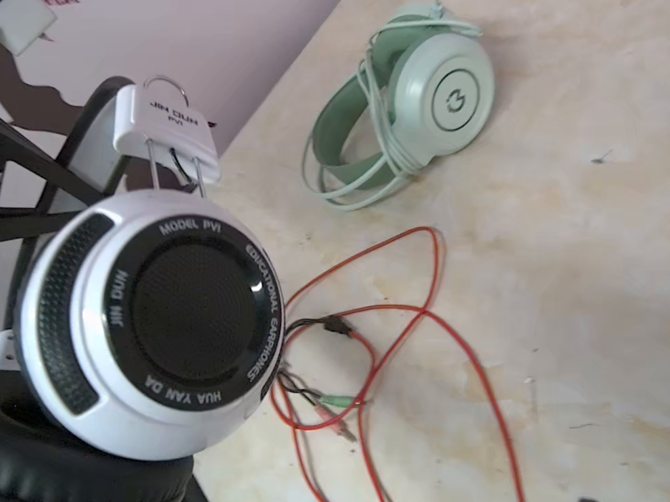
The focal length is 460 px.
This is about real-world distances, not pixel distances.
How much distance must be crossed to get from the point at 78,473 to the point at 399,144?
339 millimetres

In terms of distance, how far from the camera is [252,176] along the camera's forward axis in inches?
25.67

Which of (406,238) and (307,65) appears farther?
(307,65)

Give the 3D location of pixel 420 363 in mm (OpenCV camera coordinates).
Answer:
(70, 85, 358)

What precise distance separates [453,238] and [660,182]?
16.0cm

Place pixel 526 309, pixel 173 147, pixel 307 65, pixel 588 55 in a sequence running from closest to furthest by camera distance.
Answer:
pixel 173 147, pixel 526 309, pixel 588 55, pixel 307 65

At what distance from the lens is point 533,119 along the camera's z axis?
16.43 inches

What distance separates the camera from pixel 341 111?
21.39 inches

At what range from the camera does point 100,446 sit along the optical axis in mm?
160

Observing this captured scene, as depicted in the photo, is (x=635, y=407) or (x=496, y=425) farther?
(x=496, y=425)

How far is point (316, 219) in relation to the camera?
525 millimetres

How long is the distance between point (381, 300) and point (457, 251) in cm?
8.0

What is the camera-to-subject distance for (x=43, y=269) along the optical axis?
0.152m

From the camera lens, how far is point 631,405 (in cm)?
26.3

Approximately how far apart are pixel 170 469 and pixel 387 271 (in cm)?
27.7

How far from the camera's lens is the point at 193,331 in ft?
0.550

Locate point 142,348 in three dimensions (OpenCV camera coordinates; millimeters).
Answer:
(-63, 31, 156)

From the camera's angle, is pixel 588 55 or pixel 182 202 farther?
pixel 588 55

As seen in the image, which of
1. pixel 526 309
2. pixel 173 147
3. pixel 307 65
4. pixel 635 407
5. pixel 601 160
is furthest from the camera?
pixel 307 65

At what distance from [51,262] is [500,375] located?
279 millimetres

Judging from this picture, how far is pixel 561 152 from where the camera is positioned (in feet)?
1.257

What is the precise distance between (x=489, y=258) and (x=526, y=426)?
0.430ft

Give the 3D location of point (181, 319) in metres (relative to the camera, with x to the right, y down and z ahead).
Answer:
(-0.054, 0.023, 0.166)
